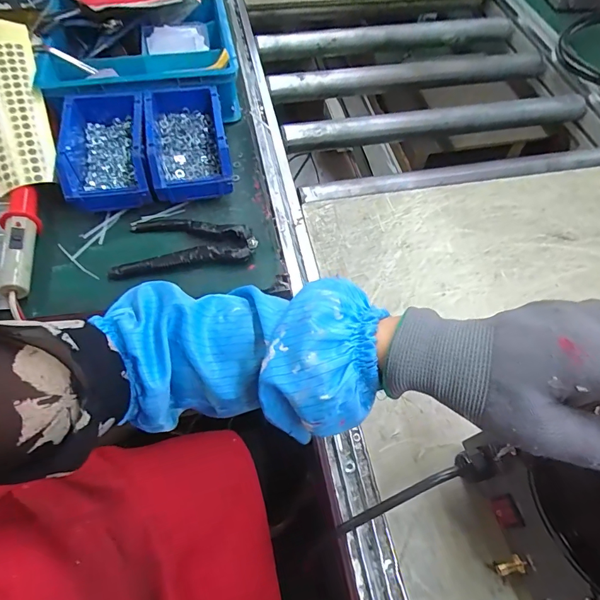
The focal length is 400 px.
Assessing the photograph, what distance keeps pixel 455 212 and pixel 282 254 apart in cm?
26.9

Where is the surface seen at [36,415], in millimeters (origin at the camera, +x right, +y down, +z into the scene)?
(-151, 66, 230)

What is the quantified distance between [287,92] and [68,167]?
1.509 ft

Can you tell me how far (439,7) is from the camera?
3.261 feet

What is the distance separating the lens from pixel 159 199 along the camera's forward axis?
1.764ft

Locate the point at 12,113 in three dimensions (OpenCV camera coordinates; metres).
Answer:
(-0.386, -0.250, 0.535)

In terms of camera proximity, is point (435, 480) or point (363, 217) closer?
point (435, 480)

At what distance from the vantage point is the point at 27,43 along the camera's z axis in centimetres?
57.6

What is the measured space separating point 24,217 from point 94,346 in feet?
1.048

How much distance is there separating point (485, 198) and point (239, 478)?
1.826 ft

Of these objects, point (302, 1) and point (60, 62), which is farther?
point (302, 1)

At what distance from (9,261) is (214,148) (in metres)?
0.298

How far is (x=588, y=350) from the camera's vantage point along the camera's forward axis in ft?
0.610

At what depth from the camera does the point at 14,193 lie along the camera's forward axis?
1.681 feet

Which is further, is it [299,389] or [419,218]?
[419,218]

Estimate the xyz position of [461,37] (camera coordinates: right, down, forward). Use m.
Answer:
(0.381, -0.618, 0.941)

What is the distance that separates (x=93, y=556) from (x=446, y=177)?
71.2cm

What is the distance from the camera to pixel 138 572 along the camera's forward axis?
0.461 metres

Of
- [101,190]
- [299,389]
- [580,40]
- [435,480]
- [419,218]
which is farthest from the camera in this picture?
[580,40]

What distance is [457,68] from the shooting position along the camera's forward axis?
858mm

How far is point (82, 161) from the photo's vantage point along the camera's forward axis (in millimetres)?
563

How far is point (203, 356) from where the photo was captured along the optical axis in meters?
0.270

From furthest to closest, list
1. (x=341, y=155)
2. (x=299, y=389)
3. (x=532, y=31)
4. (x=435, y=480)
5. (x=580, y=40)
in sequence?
1. (x=341, y=155)
2. (x=532, y=31)
3. (x=580, y=40)
4. (x=435, y=480)
5. (x=299, y=389)
